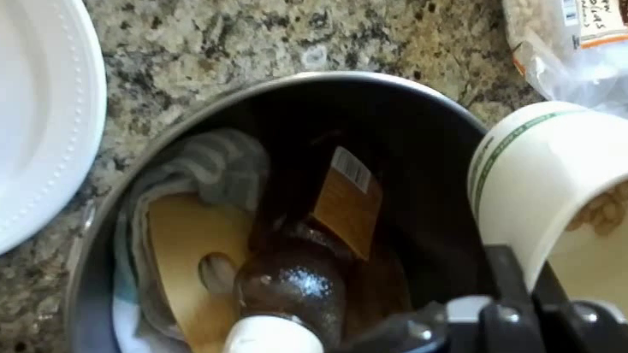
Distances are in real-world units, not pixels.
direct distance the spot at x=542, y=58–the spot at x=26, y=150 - 11.0 inches.
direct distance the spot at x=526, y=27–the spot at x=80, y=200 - 10.3 inches.
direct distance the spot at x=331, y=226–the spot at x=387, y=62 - 5.0 inches.
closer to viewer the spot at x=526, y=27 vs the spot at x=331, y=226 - The spot at x=331, y=226.
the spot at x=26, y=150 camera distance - 12.8 inches.
